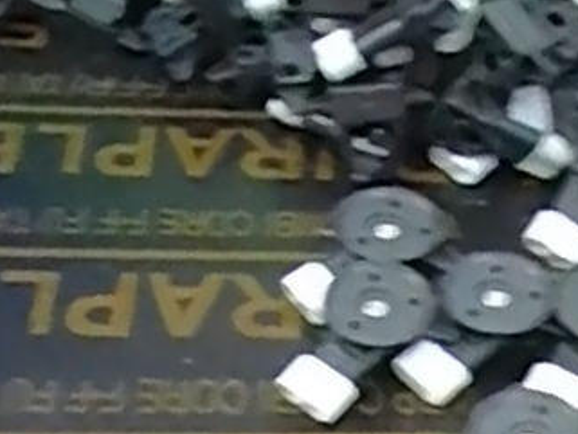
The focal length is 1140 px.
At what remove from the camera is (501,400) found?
0.408 meters

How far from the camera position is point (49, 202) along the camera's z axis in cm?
52.3

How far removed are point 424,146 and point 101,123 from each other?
15.5 centimetres

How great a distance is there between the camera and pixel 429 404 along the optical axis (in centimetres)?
44.2

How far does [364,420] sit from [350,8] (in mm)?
204

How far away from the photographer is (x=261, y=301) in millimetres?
481

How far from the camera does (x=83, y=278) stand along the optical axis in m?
0.491

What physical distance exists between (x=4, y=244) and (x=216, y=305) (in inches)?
4.01

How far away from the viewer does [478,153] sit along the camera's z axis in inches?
20.80

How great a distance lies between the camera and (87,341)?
18.22 inches

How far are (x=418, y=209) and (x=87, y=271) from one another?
14.4 cm

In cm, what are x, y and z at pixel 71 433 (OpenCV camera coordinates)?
(-8.2, 8.2, 43.0)

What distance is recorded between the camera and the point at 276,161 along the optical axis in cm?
54.7

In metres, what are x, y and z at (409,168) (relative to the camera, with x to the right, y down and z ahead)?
(0.058, -0.023, 0.544)

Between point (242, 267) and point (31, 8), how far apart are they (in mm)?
214

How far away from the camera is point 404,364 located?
0.443 m

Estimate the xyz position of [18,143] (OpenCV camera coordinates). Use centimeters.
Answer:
(-12.6, -3.4, 54.8)
